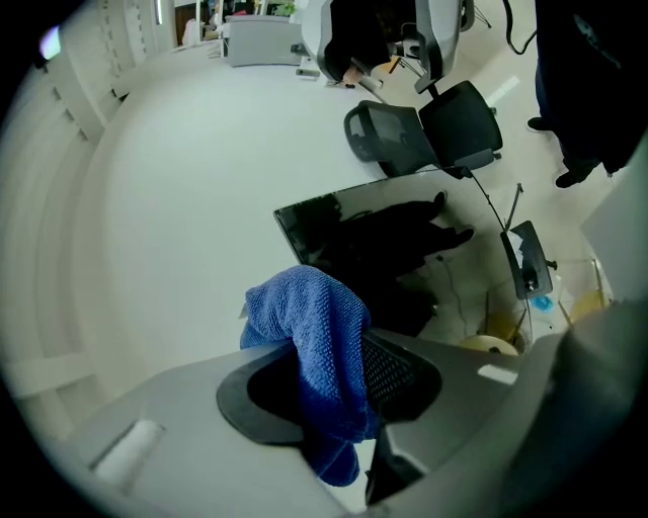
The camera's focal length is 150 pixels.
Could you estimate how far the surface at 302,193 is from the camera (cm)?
Roughly 61 centimeters from the viewpoint.

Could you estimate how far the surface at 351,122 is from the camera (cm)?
Roughly 60 centimeters from the viewpoint.

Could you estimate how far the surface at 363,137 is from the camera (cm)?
Roughly 65 centimeters from the viewpoint.

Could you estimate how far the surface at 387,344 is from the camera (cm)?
Roughly 7 centimeters from the viewpoint.

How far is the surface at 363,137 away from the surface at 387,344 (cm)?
They're about 88 centimeters apart.

